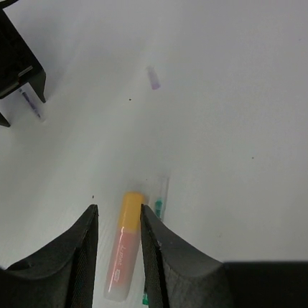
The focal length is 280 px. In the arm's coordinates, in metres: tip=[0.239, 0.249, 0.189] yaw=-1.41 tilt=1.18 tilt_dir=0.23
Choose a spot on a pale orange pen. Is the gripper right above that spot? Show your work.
Pale orange pen: at (121, 262)
Where the gripper would land: (143, 239)
Gap right in the image ≈ -0.024 m
Gap up in the image ≈ -0.024 m
Image right, in the arm's axes = (cos(yaw), sin(yaw)) = (cos(-1.41), sin(-1.41)) = (0.160, -0.987)
Image up, in the arm's axes = (-sin(yaw), cos(yaw)) = (0.987, 0.160)
Move = gap right × image right + gap up × image up = -0.024 × (0.160, -0.987) + (-0.024) × (0.987, 0.160) = (-0.028, 0.020) m
Goal = tip + move = (0.239, 0.249) + (-0.028, 0.020) = (0.211, 0.269) m
Length of the move = √((-0.028)² + 0.020²) = 0.034 m
Lined up (within 0.02 m)? 0.034 ≥ 0.02, so no
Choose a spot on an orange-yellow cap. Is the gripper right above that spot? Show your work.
Orange-yellow cap: at (131, 208)
Where the gripper would land: (143, 239)
Gap right in the image ≈ -0.012 m
Gap up in the image ≈ 0.032 m
Image right, in the arm's axes = (cos(yaw), sin(yaw)) = (cos(-1.41), sin(-1.41)) = (0.160, -0.987)
Image up, in the arm's axes = (-sin(yaw), cos(yaw)) = (0.987, 0.160)
Move = gap right × image right + gap up × image up = -0.012 × (0.160, -0.987) + 0.032 × (0.987, 0.160) = (0.030, 0.017) m
Goal = tip + move = (0.239, 0.249) + (0.030, 0.017) = (0.269, 0.266) m
Length of the move = √(0.030² + 0.017²) = 0.034 m
Lined up (within 0.02 m)? 0.034 ≥ 0.02, so no
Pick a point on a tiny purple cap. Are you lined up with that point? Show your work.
Tiny purple cap: at (153, 78)
Where the gripper would land: (143, 239)
Gap right in the image ≈ 0.020 m
Gap up in the image ≈ 0.210 m
Image right, in the arm's axes = (cos(yaw), sin(yaw)) = (cos(-1.41), sin(-1.41)) = (0.160, -0.987)
Image up, in the arm's axes = (-sin(yaw), cos(yaw)) = (0.987, 0.160)
Move = gap right × image right + gap up × image up = 0.020 × (0.160, -0.987) + 0.210 × (0.987, 0.160) = (0.210, 0.014) m
Goal = tip + move = (0.239, 0.249) + (0.210, 0.014) = (0.449, 0.263) m
Length of the move = √(0.210² + 0.014²) = 0.210 m
Lined up (within 0.02 m)? 0.210 ≥ 0.02, so no
